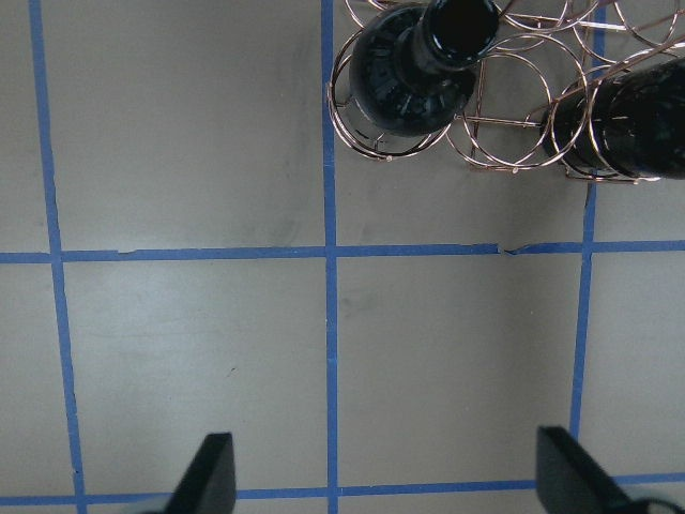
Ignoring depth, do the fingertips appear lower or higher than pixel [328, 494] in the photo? higher
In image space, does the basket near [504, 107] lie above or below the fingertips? above
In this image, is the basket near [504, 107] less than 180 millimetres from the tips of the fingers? no
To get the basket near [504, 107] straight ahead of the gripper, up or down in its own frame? up
